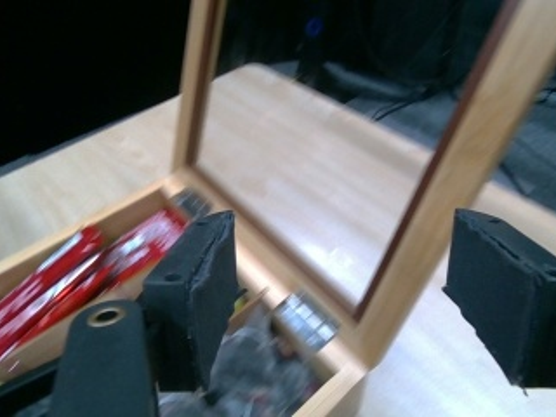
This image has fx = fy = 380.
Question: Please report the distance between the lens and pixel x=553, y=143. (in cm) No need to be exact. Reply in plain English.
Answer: Pixel x=553, y=143 lies at roughly 135 centimeters from the camera.

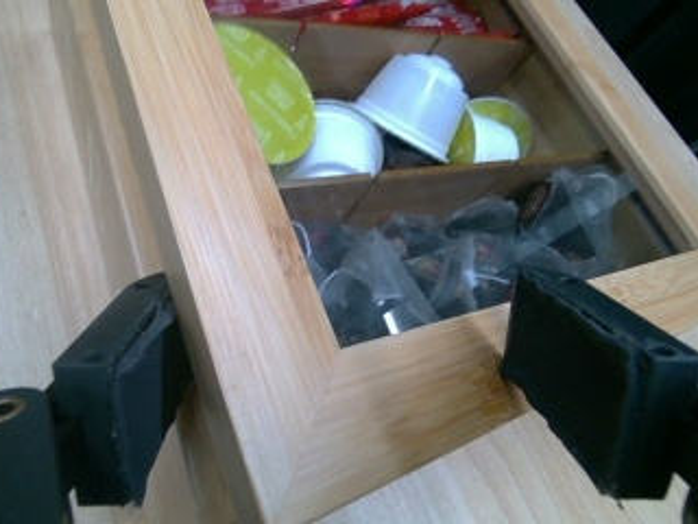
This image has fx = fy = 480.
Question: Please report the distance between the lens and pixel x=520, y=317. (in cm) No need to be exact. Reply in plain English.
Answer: Pixel x=520, y=317 lies at roughly 10 centimeters from the camera.

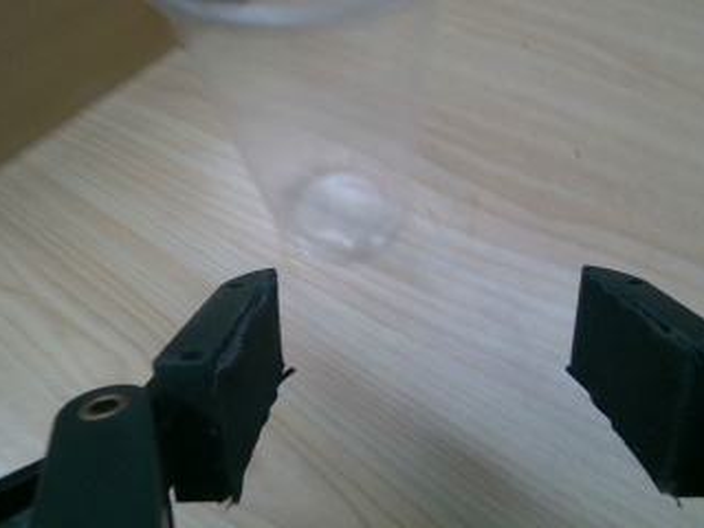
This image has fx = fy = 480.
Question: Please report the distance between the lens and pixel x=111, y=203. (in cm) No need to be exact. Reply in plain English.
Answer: Pixel x=111, y=203 lies at roughly 19 centimeters from the camera.

